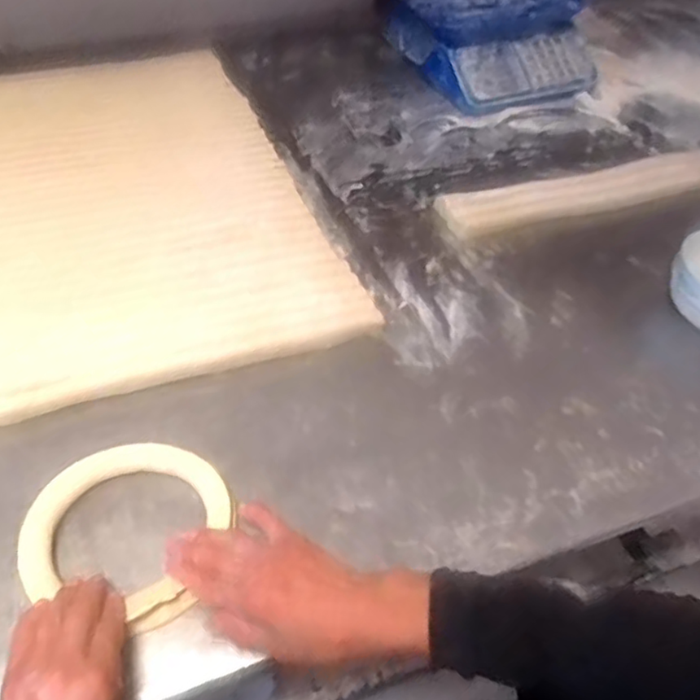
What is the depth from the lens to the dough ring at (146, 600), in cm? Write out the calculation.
Opposite edges: (22, 524), (234, 524)
Physical span parallel to the image plane: about 17.8 cm
Apparent span = 234 - 22 = 212 px
Focal length: about 630 px
Distance = focal length * physical span / apparent span = 630 * 17.8 / 212 = 52.9 cm
